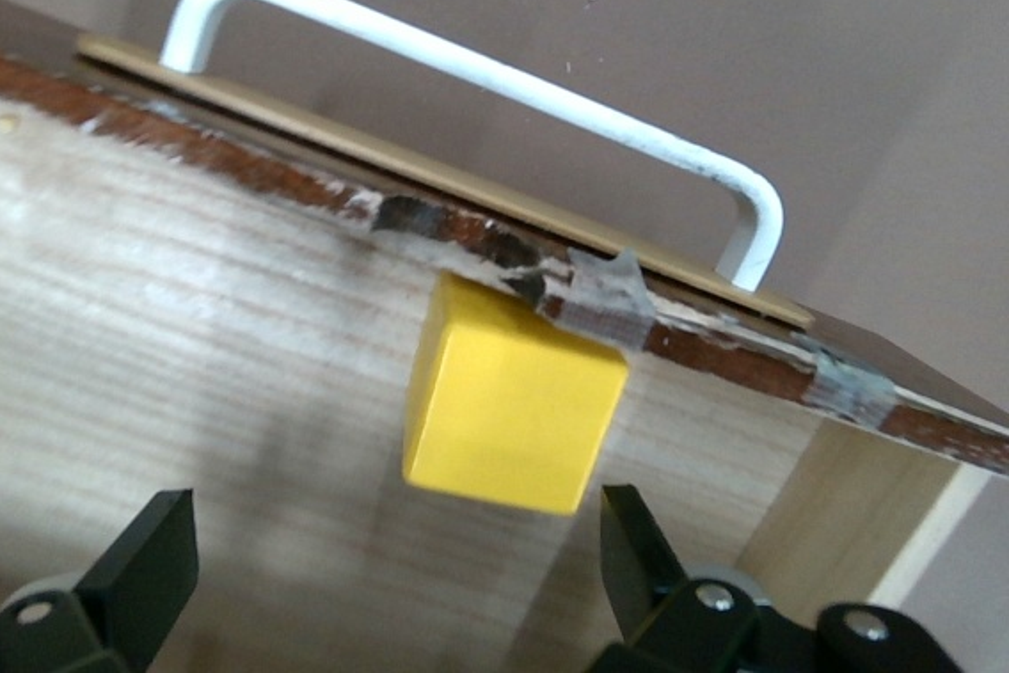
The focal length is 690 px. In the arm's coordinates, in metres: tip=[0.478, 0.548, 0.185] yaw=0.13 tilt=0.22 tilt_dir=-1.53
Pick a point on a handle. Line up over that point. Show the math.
Handle: pixel (194, 25)
Where the gripper would land: (402, 468)
Gap right in the picture ≈ -0.048 m
Gap up in the picture ≈ 0.107 m
Picture right, in the arm's axes = (cos(yaw), sin(yaw)) = (cos(0.13), sin(0.13)) = (0.992, 0.130)
Picture up, in the arm's axes = (-sin(yaw), cos(yaw)) = (-0.130, 0.992)
Move = gap right × picture right + gap up × picture up = -0.048 × (0.992, 0.130) + 0.107 × (-0.130, 0.992) = (-0.062, 0.100) m
Target = tip + move = (0.478, 0.548) + (-0.062, 0.100) = (0.416, 0.648) m
Distance to move = √((-0.062)² + 0.100²) = 0.118 m
Lined up to begin with (within 0.02 m)? 0.118 ≥ 0.02, so no
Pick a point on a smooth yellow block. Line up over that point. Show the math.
Smooth yellow block: pixel (514, 396)
Where the gripper would land: (402, 468)
Gap right in the picture ≈ 0.028 m
Gap up in the picture ≈ 0.022 m
Picture right, in the arm's axes = (cos(yaw), sin(yaw)) = (cos(0.13), sin(0.13)) = (0.992, 0.130)
Picture up, in the arm's axes = (-sin(yaw), cos(yaw)) = (-0.130, 0.992)
Move = gap right × picture right + gap up × picture up = 0.028 × (0.992, 0.130) + 0.022 × (-0.130, 0.992) = (0.025, 0.025) m
Target = tip + move = (0.478, 0.548) + (0.025, 0.025) = (0.503, 0.573) m
Distance to move = √(0.025² + 0.025²) = 0.035 m
Lined up to begin with (within 0.02 m)? 0.035 ≥ 0.02, so no
